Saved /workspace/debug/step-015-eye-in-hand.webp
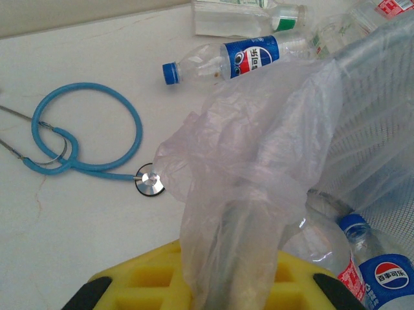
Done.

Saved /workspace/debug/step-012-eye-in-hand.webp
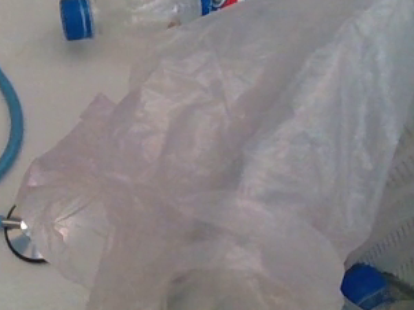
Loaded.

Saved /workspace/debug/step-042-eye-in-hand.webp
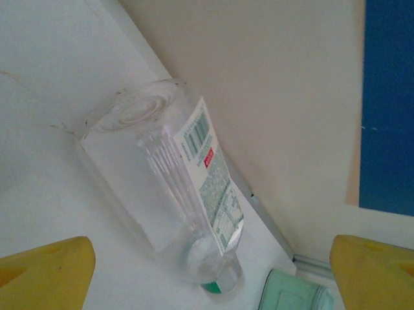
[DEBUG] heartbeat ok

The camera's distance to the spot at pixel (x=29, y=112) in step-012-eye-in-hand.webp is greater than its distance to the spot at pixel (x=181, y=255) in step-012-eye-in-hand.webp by 12.1 inches.
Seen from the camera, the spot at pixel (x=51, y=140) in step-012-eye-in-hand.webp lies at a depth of 14.6 inches.
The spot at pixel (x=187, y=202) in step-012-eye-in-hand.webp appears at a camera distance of 2.9 inches.
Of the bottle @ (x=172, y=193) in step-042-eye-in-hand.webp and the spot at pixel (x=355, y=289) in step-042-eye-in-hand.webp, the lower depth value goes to the spot at pixel (x=355, y=289) in step-042-eye-in-hand.webp.
